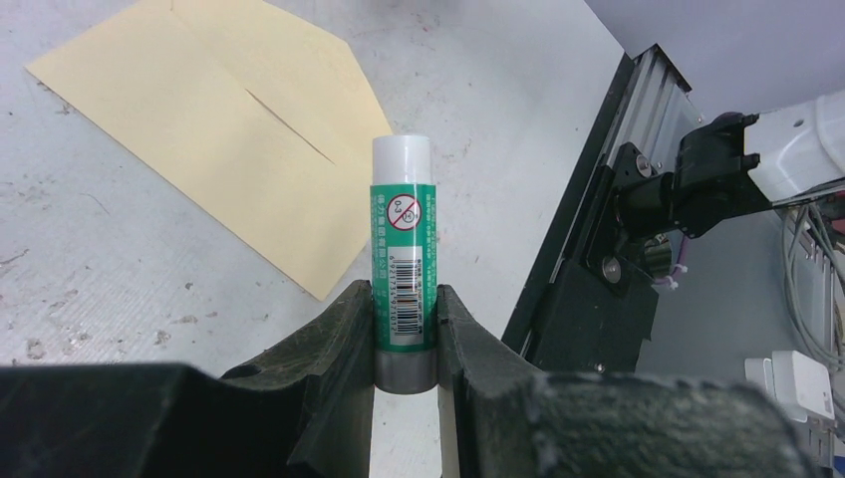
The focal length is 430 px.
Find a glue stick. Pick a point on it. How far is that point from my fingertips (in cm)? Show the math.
Where the fingertips would meet: at (405, 293), depth ≈ 14.9 cm
Glue stick: at (403, 203), depth ≈ 12.3 cm
Forward = object depth - fingertip depth = 12.3 - 14.9 = -2.6 cm
Right of the fingertips ≈ 0.0 cm
Down from the fingertips ≈ -2.8 cm
Total distance = √(forward² + right² + down²) = √((-2.6)² + 0.0² + (-2.8)²) = 3.8 cm
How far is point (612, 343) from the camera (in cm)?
44.1
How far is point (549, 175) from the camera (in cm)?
45.4
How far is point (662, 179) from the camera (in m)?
0.441
